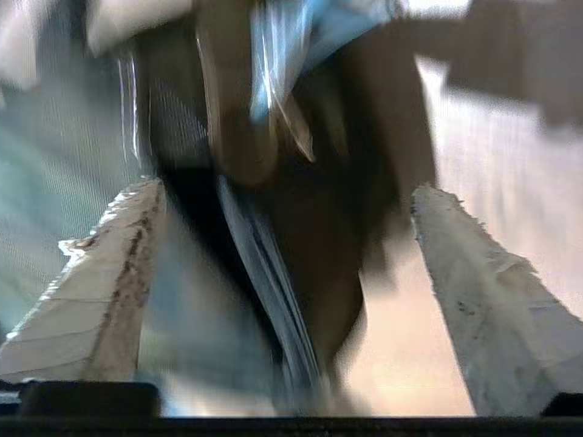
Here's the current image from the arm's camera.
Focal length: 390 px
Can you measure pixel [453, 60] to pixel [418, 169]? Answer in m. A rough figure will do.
0.07
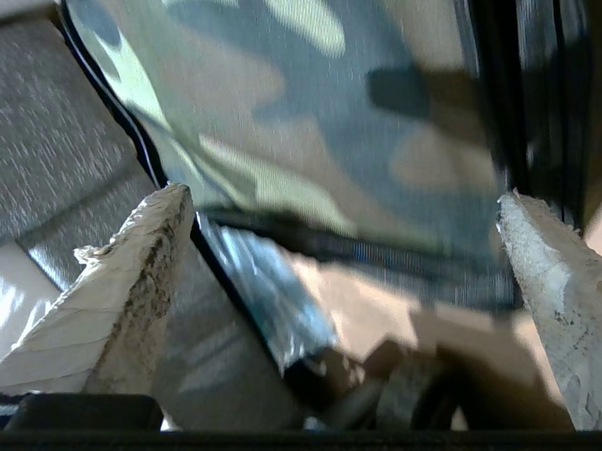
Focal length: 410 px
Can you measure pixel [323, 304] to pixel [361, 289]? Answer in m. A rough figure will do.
0.15
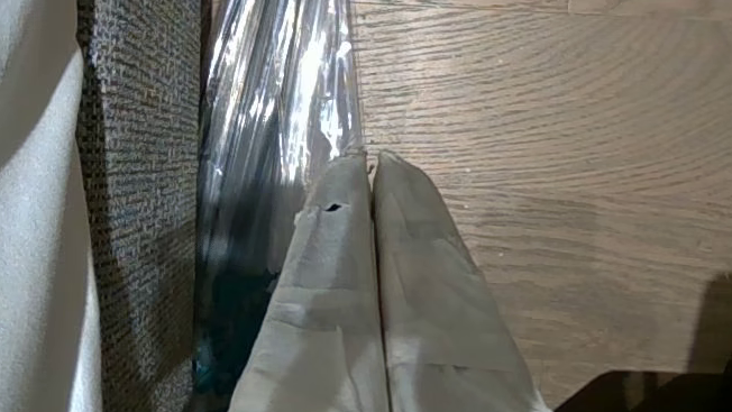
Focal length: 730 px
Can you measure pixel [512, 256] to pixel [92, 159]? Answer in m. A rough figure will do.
0.39
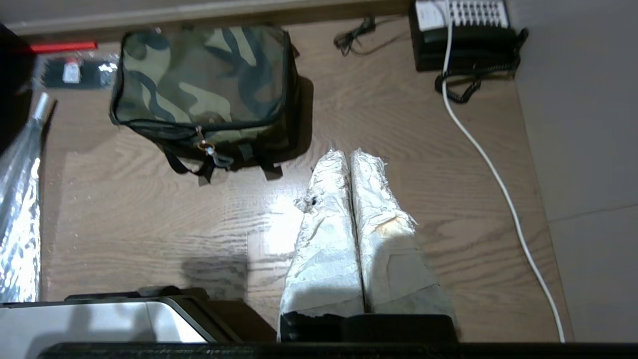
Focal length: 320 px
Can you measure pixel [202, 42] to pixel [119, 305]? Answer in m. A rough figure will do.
0.44
